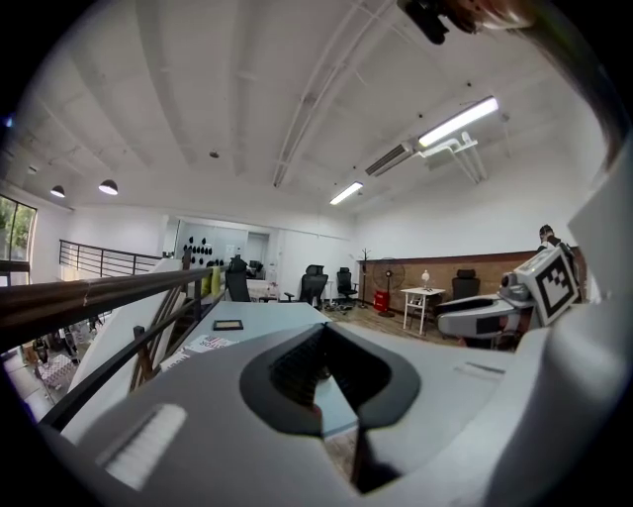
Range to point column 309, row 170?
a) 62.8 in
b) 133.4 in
b

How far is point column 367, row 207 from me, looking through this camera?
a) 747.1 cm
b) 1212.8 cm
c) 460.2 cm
c

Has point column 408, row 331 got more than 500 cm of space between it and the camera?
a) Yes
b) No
b

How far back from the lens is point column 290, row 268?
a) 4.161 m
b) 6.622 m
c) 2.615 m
a

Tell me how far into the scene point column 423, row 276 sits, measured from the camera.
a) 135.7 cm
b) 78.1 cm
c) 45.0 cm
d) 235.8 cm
d

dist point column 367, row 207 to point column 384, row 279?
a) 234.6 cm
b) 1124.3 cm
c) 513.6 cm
a

